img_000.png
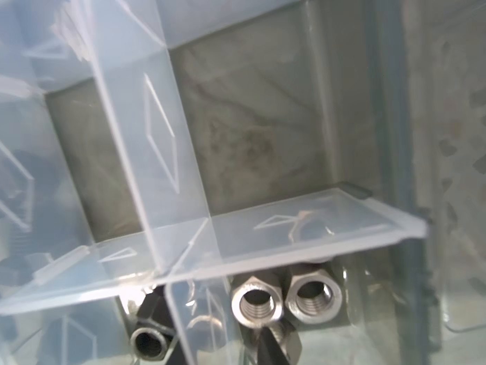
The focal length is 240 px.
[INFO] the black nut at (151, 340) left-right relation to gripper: left
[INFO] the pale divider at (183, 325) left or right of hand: left
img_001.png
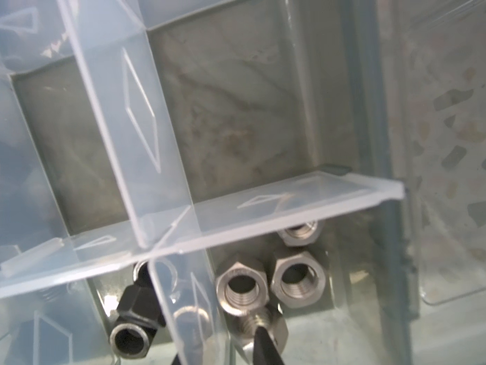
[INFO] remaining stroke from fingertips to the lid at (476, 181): 3.7 centimeters
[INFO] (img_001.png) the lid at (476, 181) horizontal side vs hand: right
